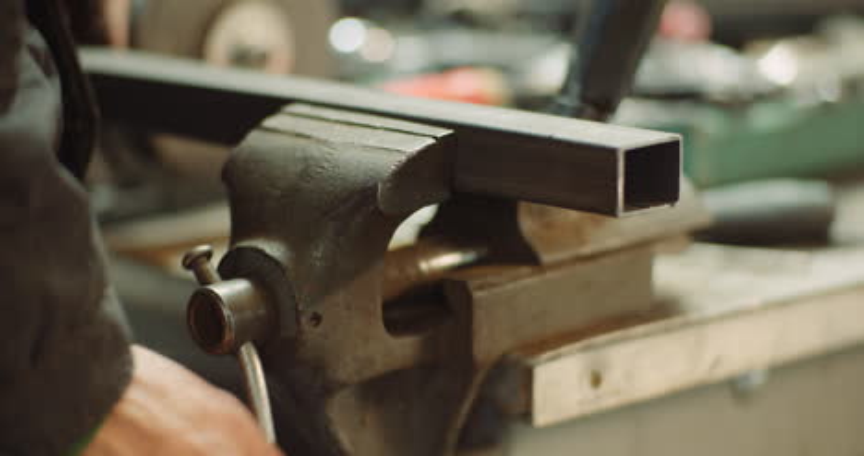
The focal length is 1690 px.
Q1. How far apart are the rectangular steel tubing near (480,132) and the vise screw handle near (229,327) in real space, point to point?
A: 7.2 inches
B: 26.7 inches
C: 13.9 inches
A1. A: 7.2 inches

